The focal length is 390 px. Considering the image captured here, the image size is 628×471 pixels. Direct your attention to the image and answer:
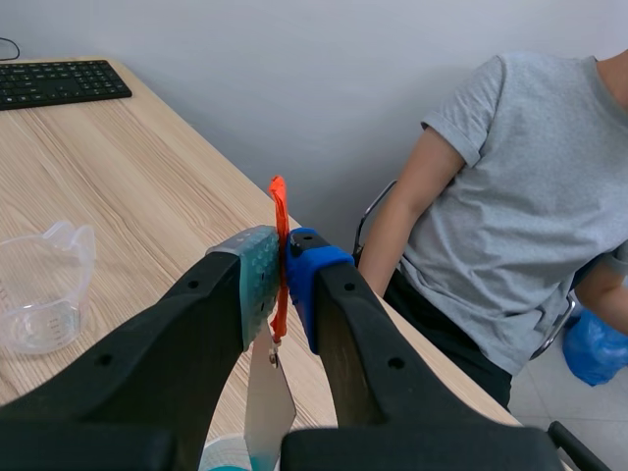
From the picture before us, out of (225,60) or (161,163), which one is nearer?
(161,163)

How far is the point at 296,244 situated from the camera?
11.4cm

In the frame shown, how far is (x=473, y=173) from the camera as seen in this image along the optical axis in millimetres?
741

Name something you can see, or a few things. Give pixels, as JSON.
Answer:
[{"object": "orange-red strap", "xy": [280, 211]}, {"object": "blue beaker", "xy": [228, 459]}, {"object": "plate", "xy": [268, 396]}]

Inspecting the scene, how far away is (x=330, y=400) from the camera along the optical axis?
434mm

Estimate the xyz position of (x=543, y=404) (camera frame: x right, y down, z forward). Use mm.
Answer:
(870, 666, 1477)

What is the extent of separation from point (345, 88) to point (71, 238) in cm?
67.9

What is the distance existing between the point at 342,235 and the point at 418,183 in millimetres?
468

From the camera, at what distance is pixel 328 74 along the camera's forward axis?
86.0 cm

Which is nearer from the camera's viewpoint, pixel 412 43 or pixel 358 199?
pixel 412 43

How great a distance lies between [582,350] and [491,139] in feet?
4.424

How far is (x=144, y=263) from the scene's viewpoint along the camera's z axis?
48.8cm

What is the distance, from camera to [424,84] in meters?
0.882

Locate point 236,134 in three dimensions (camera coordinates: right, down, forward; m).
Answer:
(-0.206, -0.246, 0.956)

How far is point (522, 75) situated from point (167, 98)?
74.8 cm

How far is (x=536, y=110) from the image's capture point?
0.683m

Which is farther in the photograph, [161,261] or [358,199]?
[358,199]

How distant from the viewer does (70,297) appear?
337 millimetres
